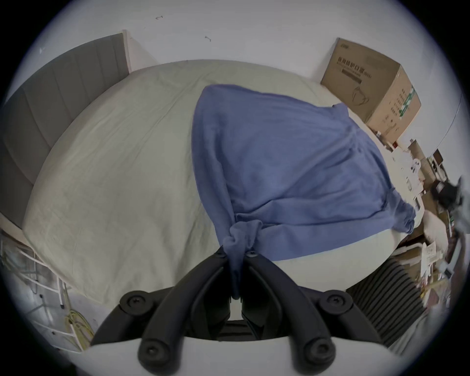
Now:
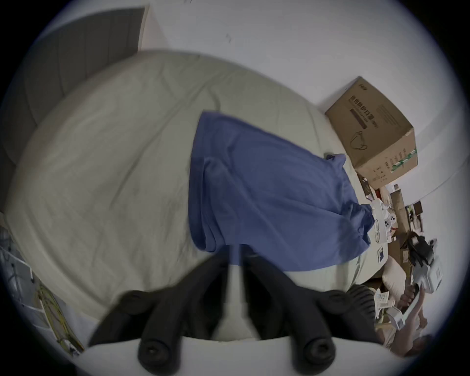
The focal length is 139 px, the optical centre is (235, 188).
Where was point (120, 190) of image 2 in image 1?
[137, 154]
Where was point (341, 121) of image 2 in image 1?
[337, 84]
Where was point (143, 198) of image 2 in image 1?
[161, 153]
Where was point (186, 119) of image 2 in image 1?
[191, 97]
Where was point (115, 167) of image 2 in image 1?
[131, 140]
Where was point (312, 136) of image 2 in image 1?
[314, 97]
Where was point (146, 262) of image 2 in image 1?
[165, 210]
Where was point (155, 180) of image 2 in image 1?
[171, 138]
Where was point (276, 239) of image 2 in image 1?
[310, 171]
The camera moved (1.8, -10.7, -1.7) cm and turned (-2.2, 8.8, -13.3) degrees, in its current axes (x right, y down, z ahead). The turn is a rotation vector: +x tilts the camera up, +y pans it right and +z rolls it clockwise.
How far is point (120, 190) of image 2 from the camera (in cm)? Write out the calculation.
In image 1: (137, 154)
Lens distortion: too large to triangulate
Depth by eye ≈ 17.9 cm
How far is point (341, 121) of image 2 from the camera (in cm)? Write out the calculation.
In image 1: (337, 84)
Lens distortion: too large to triangulate
Depth by eye ≈ 75.1 cm
